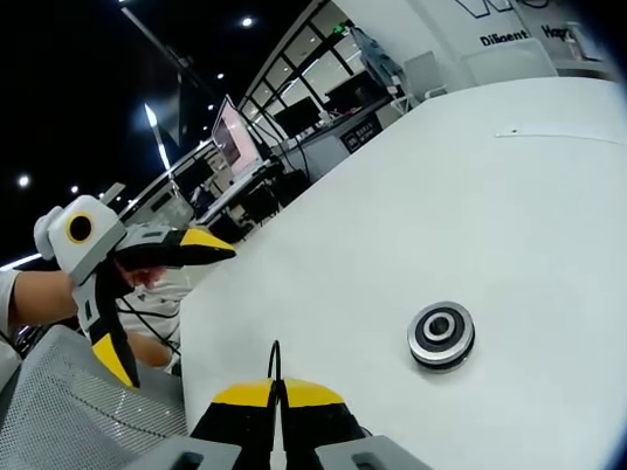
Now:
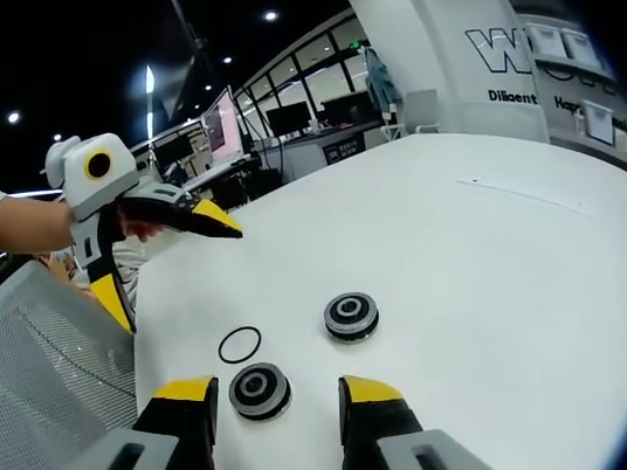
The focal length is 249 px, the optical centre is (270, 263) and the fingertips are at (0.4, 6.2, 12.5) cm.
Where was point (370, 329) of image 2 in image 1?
[468, 350]
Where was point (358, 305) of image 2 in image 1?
[451, 323]
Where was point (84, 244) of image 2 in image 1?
[85, 307]
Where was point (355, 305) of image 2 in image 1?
[446, 323]
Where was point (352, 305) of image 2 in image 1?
[443, 323]
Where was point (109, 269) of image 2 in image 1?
[109, 328]
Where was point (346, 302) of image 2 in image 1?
[434, 319]
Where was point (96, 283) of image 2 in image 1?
[97, 345]
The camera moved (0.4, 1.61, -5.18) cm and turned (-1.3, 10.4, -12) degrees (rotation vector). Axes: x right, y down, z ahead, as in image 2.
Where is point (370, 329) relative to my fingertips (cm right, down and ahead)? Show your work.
Same point in image 1: (468, 350)
Lens distortion: too large to triangulate
Depth by eye ≈ 16.9 cm
Right of the camera ≈ 7.4 cm
Down from the camera ≈ 4.9 cm
Offset = (right, down, depth) - fingertips = (7.4, 4.9, 16.9) - (0.4, 6.2, 12.5) = (7.0, -1.3, 4.4) cm
If I closed now, would that point be between the fingertips? no
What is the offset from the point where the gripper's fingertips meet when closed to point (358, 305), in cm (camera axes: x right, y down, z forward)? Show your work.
Same point in image 1: (451, 323)
Lens distortion: too large to triangulate
Depth by eye ≈ 17.8 cm
Right of the camera ≈ 6.6 cm
Down from the camera ≈ 3.2 cm
Offset = (right, down, depth) - fingertips = (6.6, 3.2, 17.8) - (0.4, 6.2, 12.5) = (6.2, -3.0, 5.3) cm
If I closed now, would that point be between the fingertips? no
